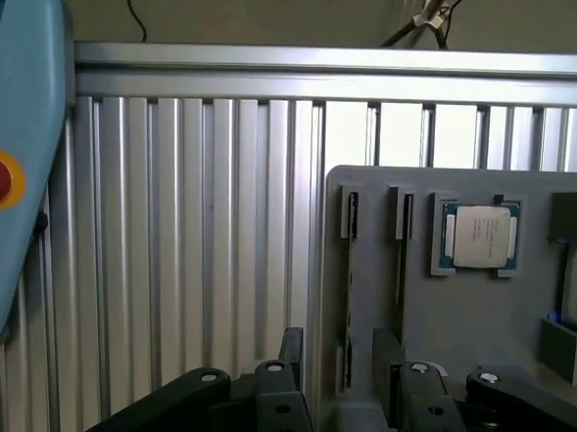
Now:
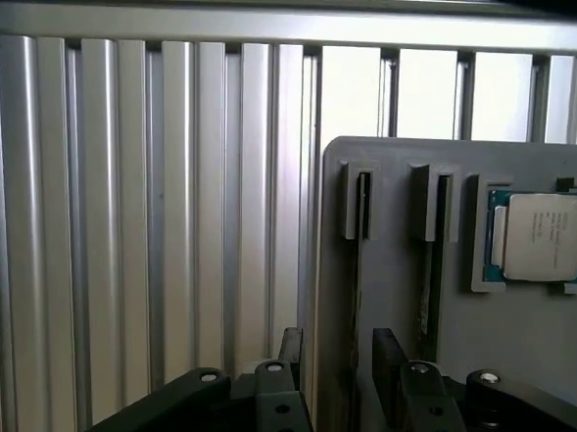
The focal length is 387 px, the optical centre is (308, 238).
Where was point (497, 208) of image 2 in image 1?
[448, 216]
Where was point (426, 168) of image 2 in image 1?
[397, 188]
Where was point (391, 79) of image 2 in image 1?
[376, 122]
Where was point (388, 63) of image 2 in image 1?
[374, 110]
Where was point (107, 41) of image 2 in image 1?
[175, 100]
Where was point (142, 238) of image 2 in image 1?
[198, 237]
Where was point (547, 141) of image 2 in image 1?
[488, 167]
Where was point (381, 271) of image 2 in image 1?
[367, 261]
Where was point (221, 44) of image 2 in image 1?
[255, 101]
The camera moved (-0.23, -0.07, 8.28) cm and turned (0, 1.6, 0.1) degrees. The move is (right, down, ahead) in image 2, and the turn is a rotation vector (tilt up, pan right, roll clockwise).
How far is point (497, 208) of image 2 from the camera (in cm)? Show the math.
Same point in image 1: (448, 216)
Lens distortion: small
With the camera's turn undone = (448, 216) rotated by (0, -1.6, -0.1) degrees = (436, 216)
Disparity in x = 436 − 497 = -61 px
Pixels from centre = 436 − 308 = 128 px
Depth = (focal length × move right − pixels from centre × move ahead) ÷ disparity = (387 × (-0.23) − 128 × 8.28) ÷ (-61) = (-89.01 − 1059.84) ÷ (-61) = -1148.85 ÷ (-61) = 18.8 cm
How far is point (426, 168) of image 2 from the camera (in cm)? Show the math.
Same point in image 1: (397, 188)
Lens distortion: small
With the camera's turn undone = (397, 188) rotated by (0, -1.6, -0.1) degrees = (386, 188)
Disparity in x = 386 − 426 = -40 px
Pixels from centre = 386 − 308 = 78 px
Depth = (focal length × move right − pixels from centre × move ahead) ÷ disparity = (387 × (-0.23) − 78 × 8.28) ÷ (-40) = (-89.01 − 645.84) ÷ (-40) = -734.85 ÷ (-40) = 18.4 cm
